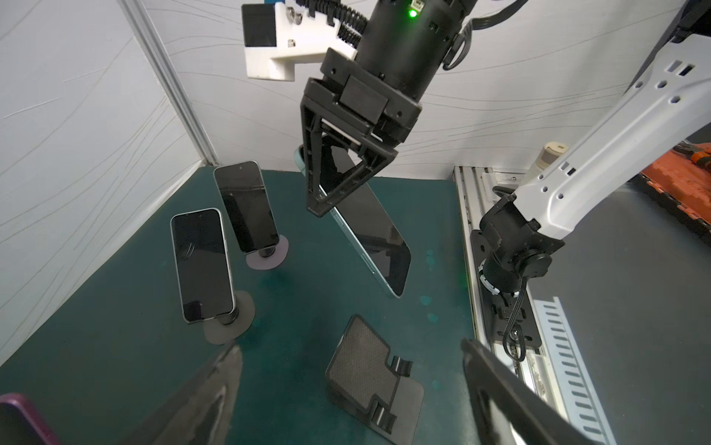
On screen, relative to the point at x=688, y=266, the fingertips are lower.
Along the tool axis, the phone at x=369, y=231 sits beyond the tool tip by 134 millimeters.
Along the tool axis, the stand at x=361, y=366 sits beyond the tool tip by 104 millimeters.
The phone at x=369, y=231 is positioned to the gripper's right.
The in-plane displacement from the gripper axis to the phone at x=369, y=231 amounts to 16 millimeters right and 26 millimeters down.
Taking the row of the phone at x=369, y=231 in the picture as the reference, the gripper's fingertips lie below it.
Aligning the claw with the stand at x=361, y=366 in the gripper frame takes 10 millimeters right and 162 millimeters down.
